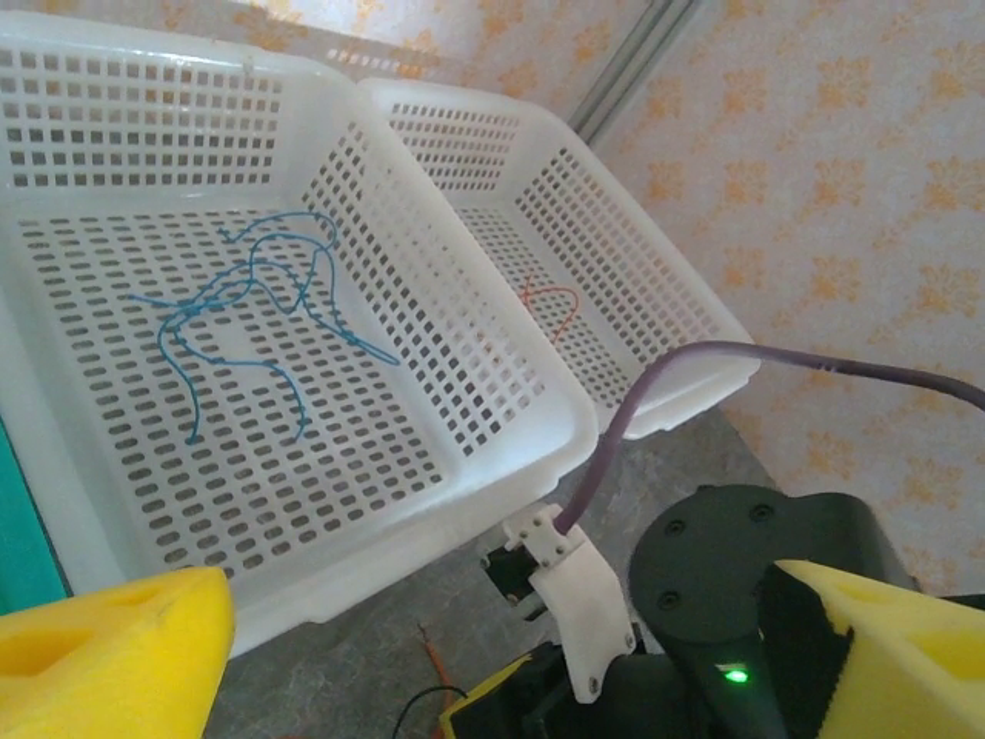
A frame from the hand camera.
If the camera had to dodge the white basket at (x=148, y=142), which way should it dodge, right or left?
right

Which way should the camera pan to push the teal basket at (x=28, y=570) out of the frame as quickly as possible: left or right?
right

